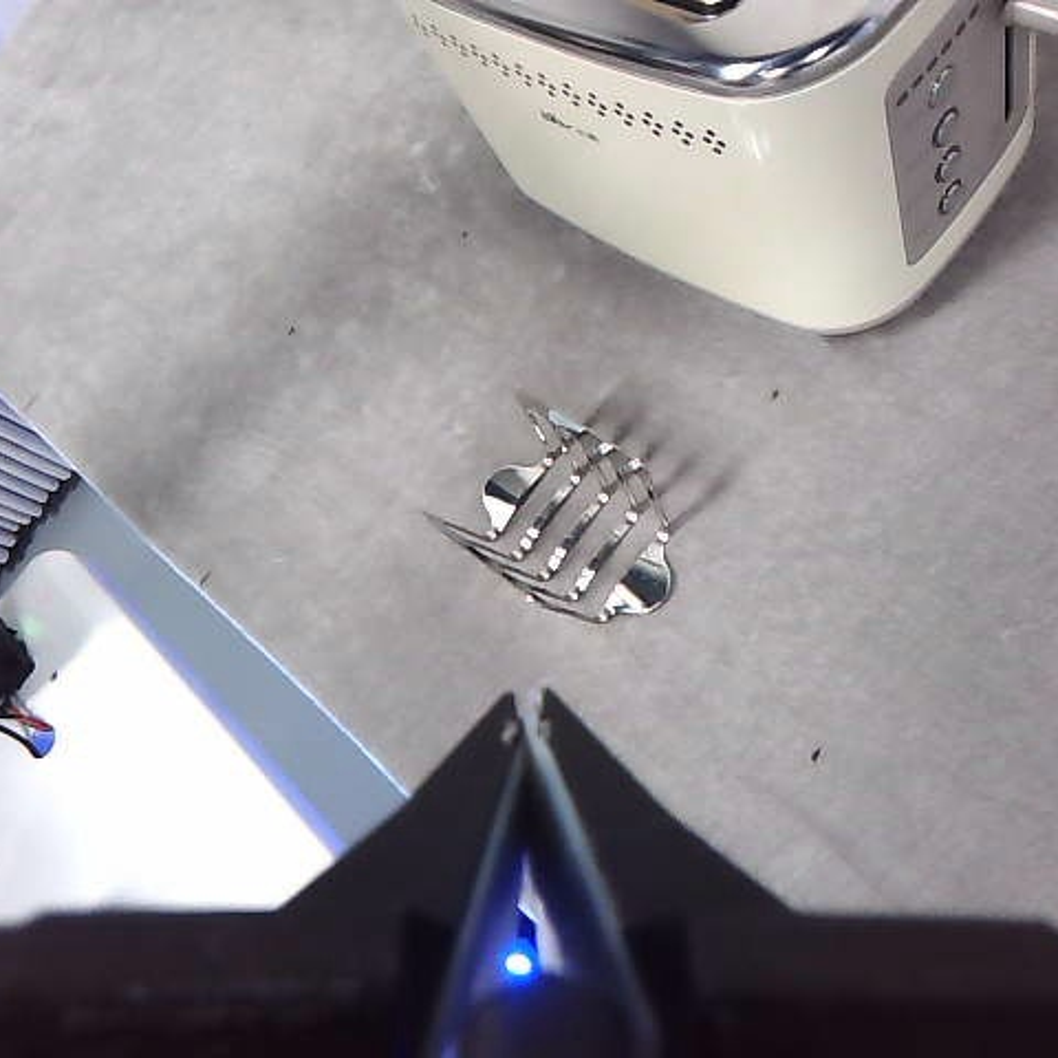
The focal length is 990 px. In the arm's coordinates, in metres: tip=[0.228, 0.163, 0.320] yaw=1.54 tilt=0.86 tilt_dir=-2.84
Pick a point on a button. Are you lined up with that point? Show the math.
Button: at (948, 164)
Spot straight below the gripper: (804, 913)
Gap right in the picture ≈ 0.089 m
Gap up in the picture ≈ 0.255 m
Picture right, in the arm's axes = (cos(yaw), sin(yaw)) = (cos(1.54), sin(1.54)) = (0.031, 1.000)
Picture up, in the arm's axes = (-sin(yaw), cos(yaw)) = (-1.000, 0.031)
Move = gap right × picture right + gap up × picture up = 0.089 × (0.031, 1.000) + 0.255 × (-1.000, 0.031) = (-0.252, 0.097) m
Goal = tip + move = (0.228, 0.163) + (-0.252, 0.097) = (-0.024, 0.260) m
Length of the move = √((-0.252)² + 0.097²) = 0.270 m
Lined up (within 0.02 m)? 0.270 ≥ 0.02, so no
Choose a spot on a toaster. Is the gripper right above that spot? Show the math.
Toaster: at (799, 155)
Spot straight below the gripper: (804, 913)
Gap right in the picture ≈ 0.037 m
Gap up in the picture ≈ 0.227 m
Picture right, in the arm's axes = (cos(yaw), sin(yaw)) = (cos(1.54), sin(1.54)) = (0.031, 1.000)
Picture up, in the arm's axes = (-sin(yaw), cos(yaw)) = (-1.000, 0.031)
Move = gap right × picture right + gap up × picture up = 0.037 × (0.031, 1.000) + 0.227 × (-1.000, 0.031) = (-0.226, 0.044) m
Goal = tip + move = (0.228, 0.163) + (-0.226, 0.044) = (0.002, 0.207) m
Length of the move = √((-0.226)² + 0.044²) = 0.230 m
Lined up (within 0.02 m)? 0.230 ≥ 0.02, so no
